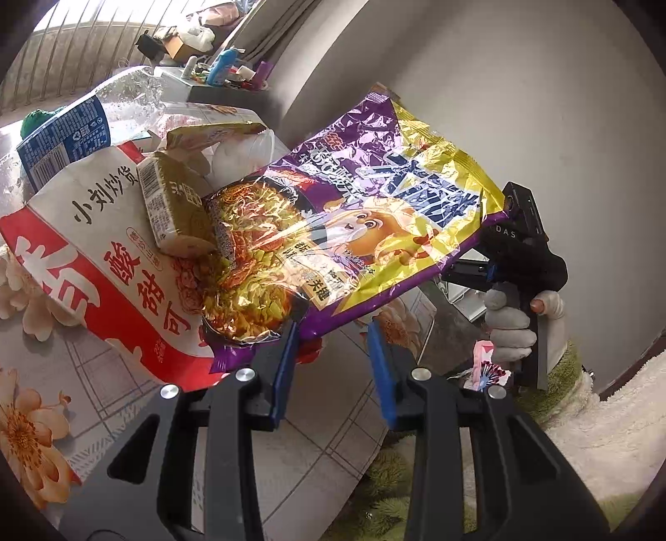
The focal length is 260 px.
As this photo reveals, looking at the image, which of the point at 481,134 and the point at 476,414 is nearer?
the point at 476,414

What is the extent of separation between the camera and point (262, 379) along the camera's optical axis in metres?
0.076

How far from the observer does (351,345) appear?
0.709 feet

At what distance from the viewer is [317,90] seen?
1.255 meters

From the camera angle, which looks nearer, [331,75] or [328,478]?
[328,478]

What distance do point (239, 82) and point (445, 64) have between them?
1351mm

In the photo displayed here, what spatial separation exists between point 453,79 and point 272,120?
49.13 inches

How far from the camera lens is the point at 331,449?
0.137m

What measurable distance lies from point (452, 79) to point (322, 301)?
1.892 metres

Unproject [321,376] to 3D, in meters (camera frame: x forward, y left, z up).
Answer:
(0.177, 0.010, -0.083)

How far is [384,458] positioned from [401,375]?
0.127 meters

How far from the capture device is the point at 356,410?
16.9cm

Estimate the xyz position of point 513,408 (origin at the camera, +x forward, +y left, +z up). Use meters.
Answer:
(0.056, -0.056, -0.045)

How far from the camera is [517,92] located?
108.9 cm

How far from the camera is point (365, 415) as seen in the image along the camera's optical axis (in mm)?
170

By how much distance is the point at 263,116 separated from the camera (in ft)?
4.227

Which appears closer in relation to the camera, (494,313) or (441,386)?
(441,386)

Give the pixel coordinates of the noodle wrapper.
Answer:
(375,217)
